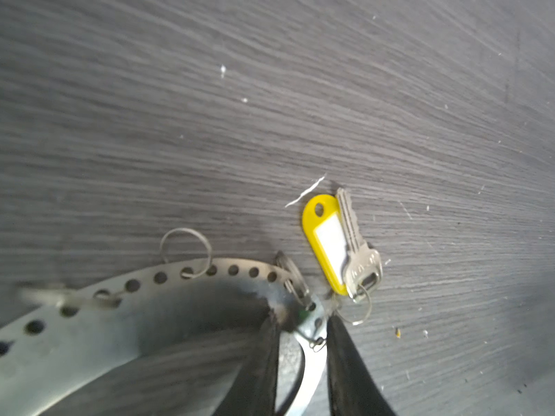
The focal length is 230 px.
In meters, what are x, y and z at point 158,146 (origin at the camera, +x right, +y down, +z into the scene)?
(-0.041, -0.020, 0.085)

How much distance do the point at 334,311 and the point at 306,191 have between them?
56mm

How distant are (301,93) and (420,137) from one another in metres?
0.08

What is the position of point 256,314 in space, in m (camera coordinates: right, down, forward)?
(-0.008, 0.040, 0.098)

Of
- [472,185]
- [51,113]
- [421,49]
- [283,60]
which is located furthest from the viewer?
[472,185]

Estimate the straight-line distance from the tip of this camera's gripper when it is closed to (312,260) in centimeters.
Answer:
2.8

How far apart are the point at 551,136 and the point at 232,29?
0.960 ft

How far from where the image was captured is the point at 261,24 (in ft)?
0.31

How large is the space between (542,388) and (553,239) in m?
0.13

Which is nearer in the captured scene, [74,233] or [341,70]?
[74,233]

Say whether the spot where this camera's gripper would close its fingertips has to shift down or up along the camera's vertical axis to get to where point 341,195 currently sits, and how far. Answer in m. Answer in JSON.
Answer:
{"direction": "up", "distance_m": 0.053}

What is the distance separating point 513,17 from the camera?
16.3 cm

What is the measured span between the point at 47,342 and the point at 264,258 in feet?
0.22

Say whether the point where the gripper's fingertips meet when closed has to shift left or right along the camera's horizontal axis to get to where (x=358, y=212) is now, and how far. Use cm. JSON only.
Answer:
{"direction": "right", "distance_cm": 3.3}

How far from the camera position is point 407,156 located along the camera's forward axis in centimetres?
12.6

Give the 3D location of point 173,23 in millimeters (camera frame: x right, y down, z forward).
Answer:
(-37, -62, 85)

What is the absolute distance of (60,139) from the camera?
0.08 metres

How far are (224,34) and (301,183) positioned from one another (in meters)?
0.06

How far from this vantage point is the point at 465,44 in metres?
0.14

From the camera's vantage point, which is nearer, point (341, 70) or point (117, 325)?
point (117, 325)

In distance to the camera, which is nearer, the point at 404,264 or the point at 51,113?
the point at 51,113

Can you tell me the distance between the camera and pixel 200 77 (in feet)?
0.29

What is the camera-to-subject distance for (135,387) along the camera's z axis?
0.282ft

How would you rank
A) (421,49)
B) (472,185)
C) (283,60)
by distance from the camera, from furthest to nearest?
1. (472,185)
2. (421,49)
3. (283,60)

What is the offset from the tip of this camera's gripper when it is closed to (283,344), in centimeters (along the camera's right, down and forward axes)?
(-0.6, 0.8, 0.8)

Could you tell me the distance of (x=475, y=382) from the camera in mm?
154

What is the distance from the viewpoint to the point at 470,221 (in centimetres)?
14.8
